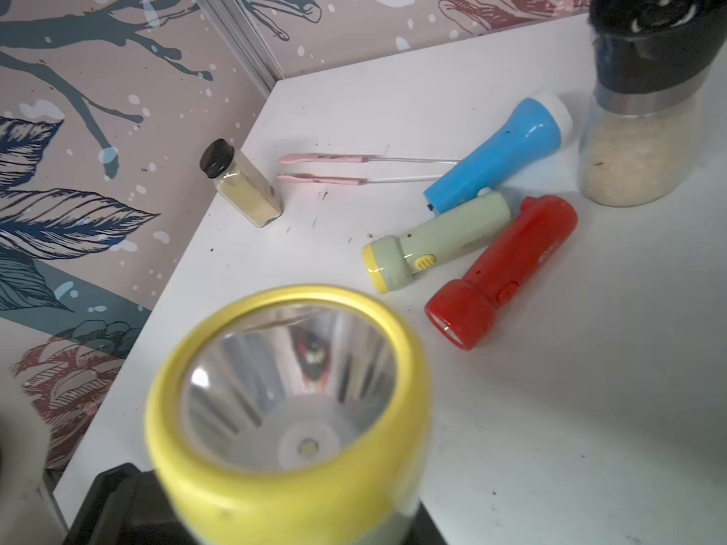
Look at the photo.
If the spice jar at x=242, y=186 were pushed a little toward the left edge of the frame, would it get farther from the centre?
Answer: yes
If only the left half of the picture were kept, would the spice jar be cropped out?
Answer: no
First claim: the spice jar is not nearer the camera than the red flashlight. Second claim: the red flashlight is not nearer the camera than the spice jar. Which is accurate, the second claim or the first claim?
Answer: the first claim
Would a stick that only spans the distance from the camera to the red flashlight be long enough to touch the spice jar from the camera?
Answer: no
